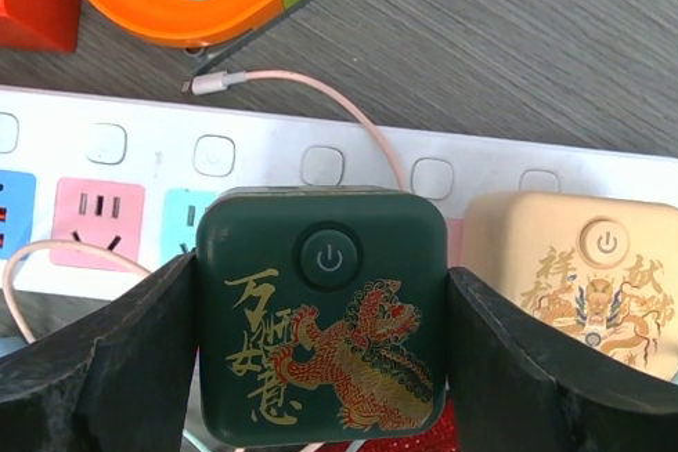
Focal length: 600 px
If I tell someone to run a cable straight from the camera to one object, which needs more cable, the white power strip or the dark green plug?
The white power strip.
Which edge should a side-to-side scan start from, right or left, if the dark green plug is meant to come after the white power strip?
Left.
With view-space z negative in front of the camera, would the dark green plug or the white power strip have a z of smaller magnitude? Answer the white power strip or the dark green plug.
The dark green plug.
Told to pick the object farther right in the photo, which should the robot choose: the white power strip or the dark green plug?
The dark green plug.
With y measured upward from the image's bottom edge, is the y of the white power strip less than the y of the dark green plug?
No.
